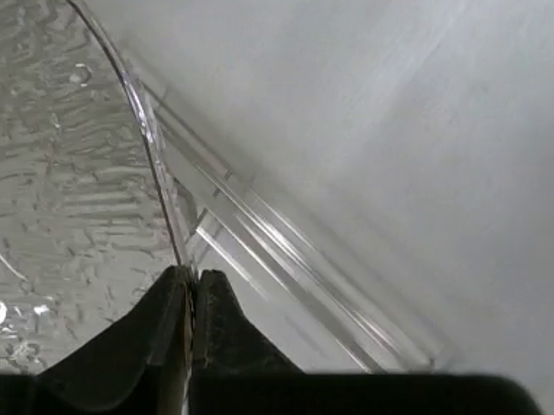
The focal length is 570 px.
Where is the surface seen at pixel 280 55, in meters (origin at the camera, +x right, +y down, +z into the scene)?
(0.002, -0.110, 0.417)

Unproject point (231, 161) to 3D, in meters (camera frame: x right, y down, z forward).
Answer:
(-0.037, -0.036, 0.451)

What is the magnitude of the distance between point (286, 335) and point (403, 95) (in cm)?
20.1

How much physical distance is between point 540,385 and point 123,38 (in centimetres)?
40.9

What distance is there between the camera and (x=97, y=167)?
16.7cm

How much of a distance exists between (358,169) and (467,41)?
104mm

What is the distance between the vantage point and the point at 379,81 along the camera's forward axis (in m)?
0.386

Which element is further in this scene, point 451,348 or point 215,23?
point 215,23

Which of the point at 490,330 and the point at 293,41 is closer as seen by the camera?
the point at 490,330

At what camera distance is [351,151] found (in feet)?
1.319

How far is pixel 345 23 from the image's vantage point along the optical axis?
391 mm

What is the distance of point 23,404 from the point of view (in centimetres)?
3.4

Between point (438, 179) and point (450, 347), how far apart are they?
11.2 cm

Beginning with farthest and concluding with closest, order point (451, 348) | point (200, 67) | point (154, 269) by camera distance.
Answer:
point (200, 67) > point (451, 348) > point (154, 269)

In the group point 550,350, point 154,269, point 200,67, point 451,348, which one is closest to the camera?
point 154,269

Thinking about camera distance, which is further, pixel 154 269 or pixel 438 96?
pixel 438 96

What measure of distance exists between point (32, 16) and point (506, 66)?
282 millimetres

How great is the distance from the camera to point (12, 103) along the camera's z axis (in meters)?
0.169

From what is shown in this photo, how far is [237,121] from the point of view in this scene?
1.456 ft

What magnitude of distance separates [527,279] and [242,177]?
8.24 inches

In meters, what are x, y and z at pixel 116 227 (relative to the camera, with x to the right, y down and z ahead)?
(-0.049, 0.006, 0.171)

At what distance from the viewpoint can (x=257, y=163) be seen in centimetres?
44.0

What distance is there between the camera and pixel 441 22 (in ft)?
1.187
